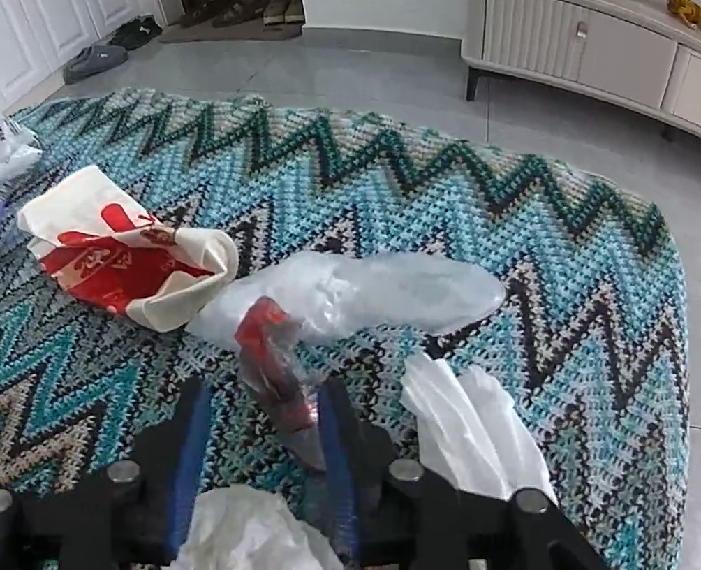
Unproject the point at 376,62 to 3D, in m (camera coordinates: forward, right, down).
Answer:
(1.358, 0.120, -0.768)

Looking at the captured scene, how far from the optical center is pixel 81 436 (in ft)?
0.47

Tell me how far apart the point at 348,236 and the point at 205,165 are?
0.10m

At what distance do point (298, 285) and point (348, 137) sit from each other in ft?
0.42

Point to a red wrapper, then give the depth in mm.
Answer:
(271, 353), 121 mm

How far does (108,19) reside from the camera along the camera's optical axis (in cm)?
163.6

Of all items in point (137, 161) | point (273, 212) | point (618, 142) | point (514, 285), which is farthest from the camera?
point (618, 142)

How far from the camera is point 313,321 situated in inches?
5.96

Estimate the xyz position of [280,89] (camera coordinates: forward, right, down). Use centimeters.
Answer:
(126.8, -20.6, -63.1)

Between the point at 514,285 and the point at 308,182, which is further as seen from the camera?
the point at 308,182

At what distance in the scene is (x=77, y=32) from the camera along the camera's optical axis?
1.49 meters

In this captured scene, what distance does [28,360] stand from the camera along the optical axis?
16.2 cm

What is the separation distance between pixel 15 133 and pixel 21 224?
0.12 metres

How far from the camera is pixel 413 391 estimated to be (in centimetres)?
13.7

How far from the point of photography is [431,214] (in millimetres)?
205

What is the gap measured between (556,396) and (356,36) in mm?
1563

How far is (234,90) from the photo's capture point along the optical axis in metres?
1.29

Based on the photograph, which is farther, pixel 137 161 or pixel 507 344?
pixel 137 161
